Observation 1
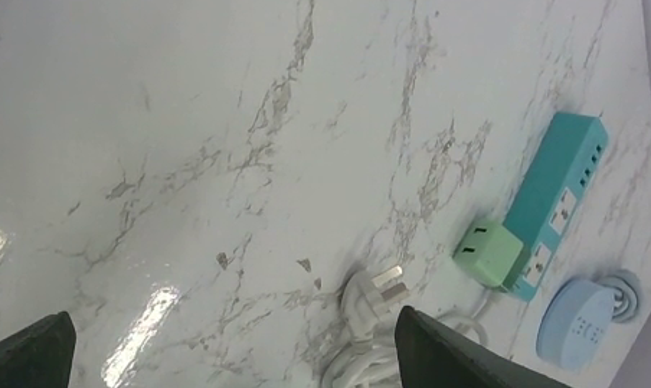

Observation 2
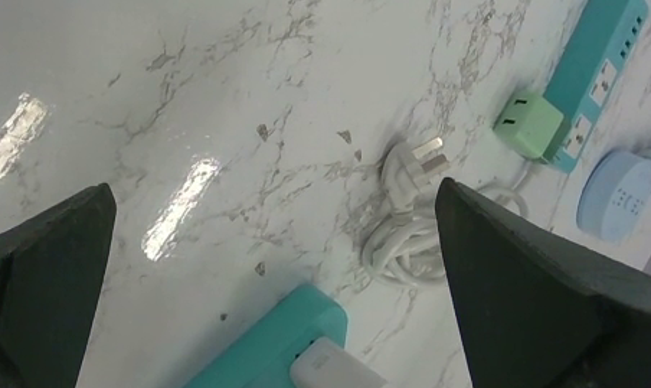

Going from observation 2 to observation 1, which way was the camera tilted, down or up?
up
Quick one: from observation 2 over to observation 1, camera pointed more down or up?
up
